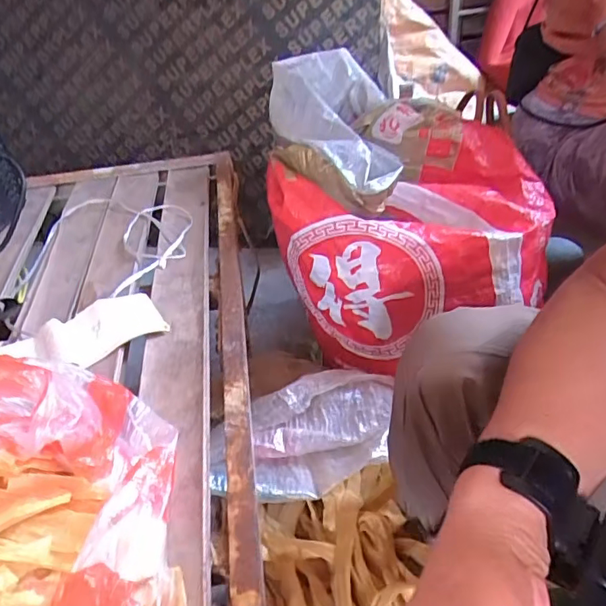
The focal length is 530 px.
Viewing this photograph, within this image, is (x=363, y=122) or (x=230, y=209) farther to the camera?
(x=363, y=122)

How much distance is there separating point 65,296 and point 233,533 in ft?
1.09

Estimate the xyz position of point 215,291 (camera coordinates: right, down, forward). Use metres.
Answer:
(-0.095, -0.013, 0.571)

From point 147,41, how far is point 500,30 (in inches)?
41.04

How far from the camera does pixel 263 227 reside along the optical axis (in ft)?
4.15

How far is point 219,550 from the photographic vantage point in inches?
14.15

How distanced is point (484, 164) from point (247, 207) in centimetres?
60.6

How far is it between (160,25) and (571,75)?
2.752ft

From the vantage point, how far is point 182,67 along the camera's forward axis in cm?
119.7

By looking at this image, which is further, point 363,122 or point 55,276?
point 363,122

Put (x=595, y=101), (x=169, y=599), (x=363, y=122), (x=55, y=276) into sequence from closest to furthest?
(x=169, y=599), (x=55, y=276), (x=363, y=122), (x=595, y=101)

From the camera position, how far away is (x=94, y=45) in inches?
46.11

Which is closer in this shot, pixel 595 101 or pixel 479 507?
pixel 479 507

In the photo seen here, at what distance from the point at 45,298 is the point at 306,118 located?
14.26 inches

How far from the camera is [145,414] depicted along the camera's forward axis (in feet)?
1.30

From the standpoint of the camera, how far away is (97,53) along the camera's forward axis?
46.39 inches

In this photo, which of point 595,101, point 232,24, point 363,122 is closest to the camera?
point 363,122

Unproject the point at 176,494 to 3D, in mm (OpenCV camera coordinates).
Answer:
(-92, 139, 382)

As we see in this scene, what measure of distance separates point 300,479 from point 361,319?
0.677 feet

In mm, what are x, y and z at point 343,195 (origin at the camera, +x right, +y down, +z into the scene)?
(46, -122, 598)

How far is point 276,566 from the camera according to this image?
496 mm

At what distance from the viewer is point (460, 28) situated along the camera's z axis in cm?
174.1

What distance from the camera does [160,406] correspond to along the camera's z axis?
17.35 inches
